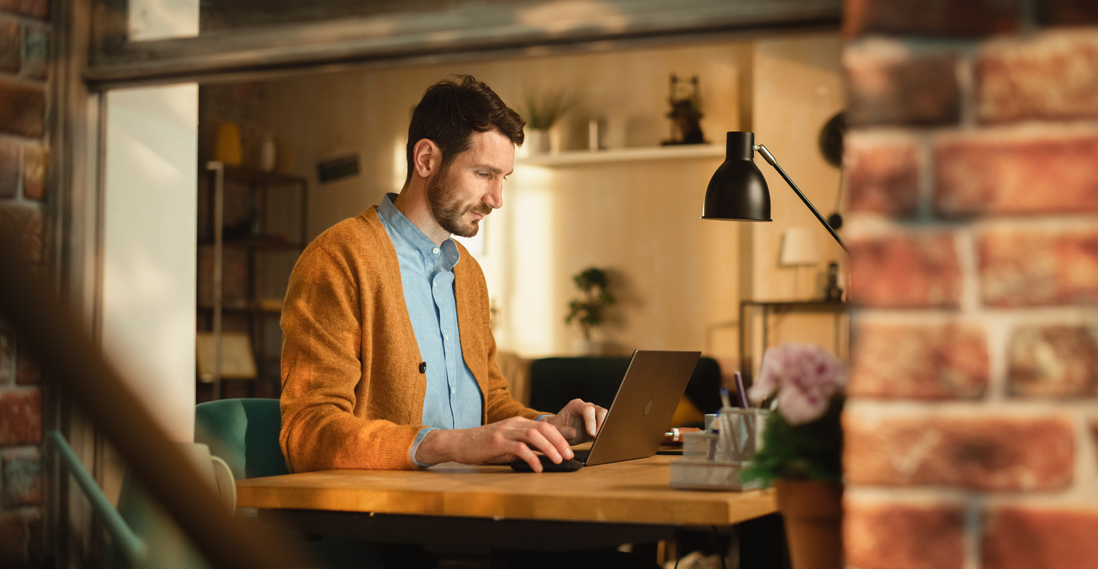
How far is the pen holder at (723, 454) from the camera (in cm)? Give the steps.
Edges: (670, 485), (770, 411)
Physical size across the line of sight ~ 18.8 cm
Size in pixels = sqrt((770 - 670)**2 + (485 - 411)**2) = 124 px
Focal length ~ 970 px
Depth = focal length * physical size / size in pixels = 970 * 18.8 / 124 = 147.1 cm
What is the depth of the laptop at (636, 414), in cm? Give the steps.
Edges: (586, 465), (700, 352)
Physical size across the line of sight ~ 30.0 cm
Size in pixels = sqrt((700 - 586)**2 + (465 - 352)**2) = 161 px
Depth = focal length * physical size / size in pixels = 970 * 30.0 / 161 = 180.7 cm
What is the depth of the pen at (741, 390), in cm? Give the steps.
Edges: (736, 371), (745, 408)
Physical size across the line of sight ~ 6.0 cm
Size in pixels = sqrt((745 - 736)**2 + (408 - 371)**2) = 38 px
Depth = focal length * physical size / size in pixels = 970 * 6.0 / 38 = 153.2 cm
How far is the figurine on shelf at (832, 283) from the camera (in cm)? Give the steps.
Edges: (836, 262), (832, 301)
Physical size across the line of sight ~ 24.1 cm
Size in pixels = sqrt((836 - 832)**2 + (301 - 262)**2) = 39 px
Depth = focal length * physical size / size in pixels = 970 * 24.1 / 39 = 599.4 cm
